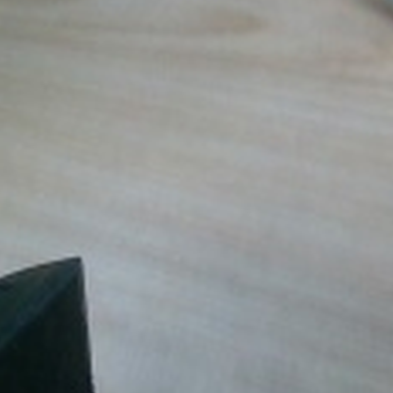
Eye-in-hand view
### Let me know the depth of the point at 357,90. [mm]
172 mm.

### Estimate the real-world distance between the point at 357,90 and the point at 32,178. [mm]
76 mm.

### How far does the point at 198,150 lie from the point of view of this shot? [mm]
166 mm.

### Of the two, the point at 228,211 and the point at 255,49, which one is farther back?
The point at 255,49.

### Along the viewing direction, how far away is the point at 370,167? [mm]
157 mm.

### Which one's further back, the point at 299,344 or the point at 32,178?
The point at 32,178.

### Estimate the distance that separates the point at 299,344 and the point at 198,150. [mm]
53 mm.

